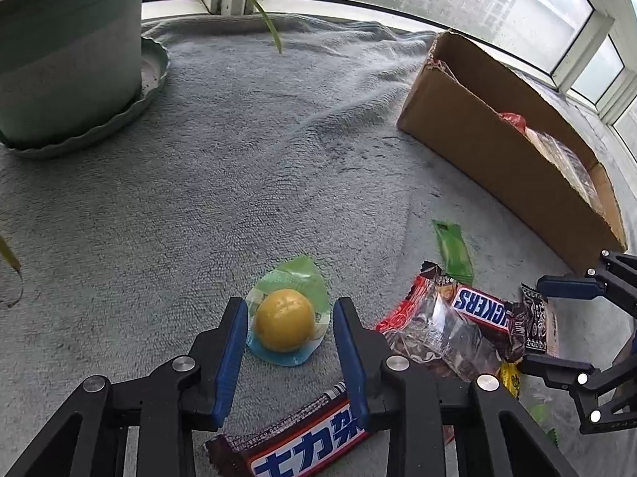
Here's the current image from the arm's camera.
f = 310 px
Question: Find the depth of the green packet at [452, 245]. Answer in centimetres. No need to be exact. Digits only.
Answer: 17

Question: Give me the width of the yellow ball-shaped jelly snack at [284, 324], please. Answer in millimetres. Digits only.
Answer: 27

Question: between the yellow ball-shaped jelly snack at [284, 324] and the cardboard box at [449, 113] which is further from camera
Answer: cardboard box

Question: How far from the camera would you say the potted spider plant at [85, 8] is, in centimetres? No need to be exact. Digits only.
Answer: 9

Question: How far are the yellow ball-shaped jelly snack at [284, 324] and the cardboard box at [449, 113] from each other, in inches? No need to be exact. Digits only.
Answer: 7

